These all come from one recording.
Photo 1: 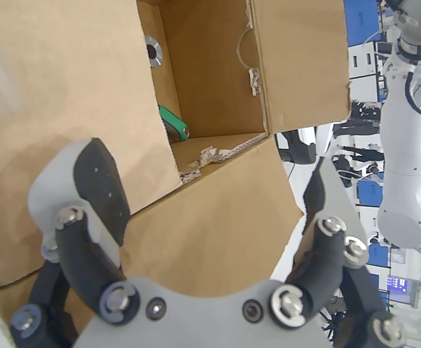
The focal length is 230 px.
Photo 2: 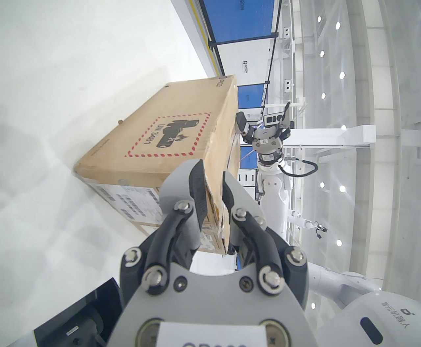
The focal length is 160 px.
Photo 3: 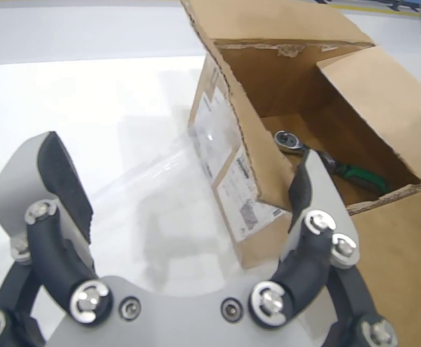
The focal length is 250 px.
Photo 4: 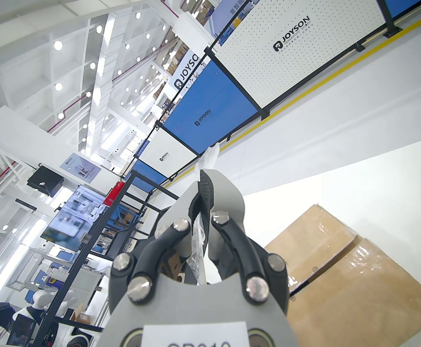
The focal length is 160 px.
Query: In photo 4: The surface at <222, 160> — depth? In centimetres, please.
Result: 242.0 cm
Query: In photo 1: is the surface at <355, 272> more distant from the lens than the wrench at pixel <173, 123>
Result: No
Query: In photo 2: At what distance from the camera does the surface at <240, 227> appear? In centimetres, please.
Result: 8.4 cm
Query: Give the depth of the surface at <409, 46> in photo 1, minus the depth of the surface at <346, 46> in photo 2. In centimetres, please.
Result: -409.8 cm
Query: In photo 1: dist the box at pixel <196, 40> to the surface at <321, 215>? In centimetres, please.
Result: 33.1 cm
